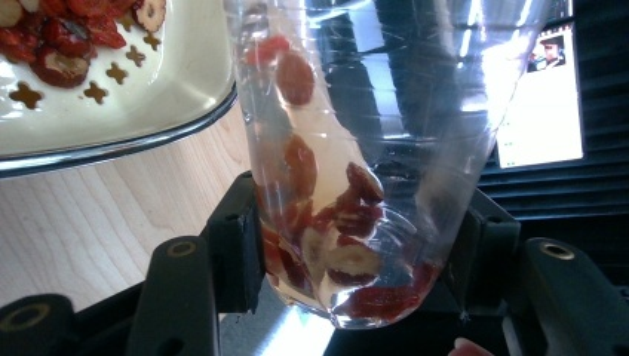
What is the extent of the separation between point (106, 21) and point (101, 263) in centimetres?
14.8

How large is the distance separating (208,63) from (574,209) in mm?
3103

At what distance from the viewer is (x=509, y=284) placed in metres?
0.072

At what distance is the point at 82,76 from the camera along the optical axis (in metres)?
0.097

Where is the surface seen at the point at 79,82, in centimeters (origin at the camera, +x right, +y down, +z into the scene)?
(-7.2, -2.9, 9.8)

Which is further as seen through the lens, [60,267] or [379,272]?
[60,267]

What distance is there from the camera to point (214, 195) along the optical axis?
0.913 feet

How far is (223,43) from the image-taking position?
0.128 meters

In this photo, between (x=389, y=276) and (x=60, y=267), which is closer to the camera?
(x=389, y=276)

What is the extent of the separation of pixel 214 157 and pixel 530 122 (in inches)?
97.74

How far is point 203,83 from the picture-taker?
0.404 ft

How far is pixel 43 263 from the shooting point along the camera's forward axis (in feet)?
0.554

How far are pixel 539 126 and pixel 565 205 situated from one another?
29.43 inches

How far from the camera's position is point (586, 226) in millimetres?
2436

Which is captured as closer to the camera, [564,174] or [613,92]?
[613,92]

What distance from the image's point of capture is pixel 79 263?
183mm

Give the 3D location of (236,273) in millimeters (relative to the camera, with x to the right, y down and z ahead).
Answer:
(-17, 21, 72)
